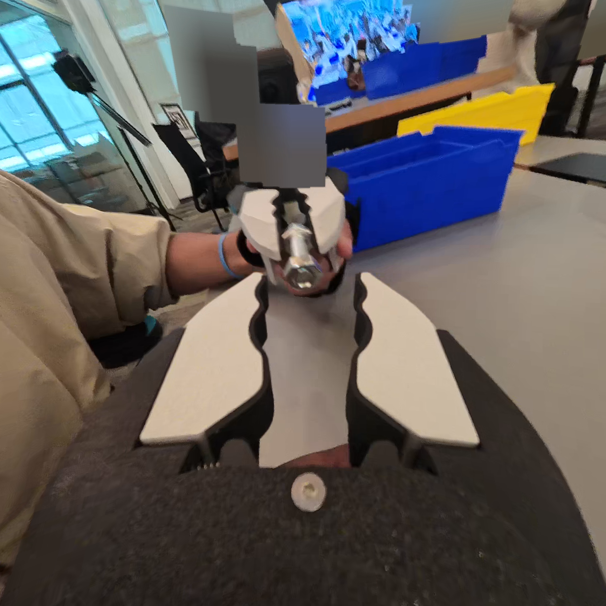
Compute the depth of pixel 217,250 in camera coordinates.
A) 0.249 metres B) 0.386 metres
B)
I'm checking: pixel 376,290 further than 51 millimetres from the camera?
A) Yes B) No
A)
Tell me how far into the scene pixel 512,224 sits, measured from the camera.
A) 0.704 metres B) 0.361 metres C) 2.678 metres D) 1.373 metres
B)
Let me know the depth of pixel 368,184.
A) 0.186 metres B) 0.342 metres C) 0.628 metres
B)
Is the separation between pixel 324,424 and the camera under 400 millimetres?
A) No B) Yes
B)
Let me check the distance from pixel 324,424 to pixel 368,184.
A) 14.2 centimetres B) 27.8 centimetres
B)
